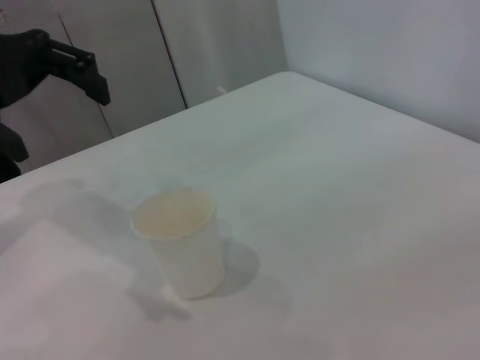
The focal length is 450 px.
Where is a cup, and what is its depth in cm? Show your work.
Pixel: (175, 220)
Endpoints: (159, 193), (220, 284)
Apparent size = √((220 − 159)² + (284 − 193)²) = 110 px
Real size ≈ 9.8 cm
Depth = focal length × real size / apparent size = 450 × 9.8 / 110 = 40.1 cm
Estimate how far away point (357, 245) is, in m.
0.420
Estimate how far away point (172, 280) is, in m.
0.387
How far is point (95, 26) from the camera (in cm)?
131.3
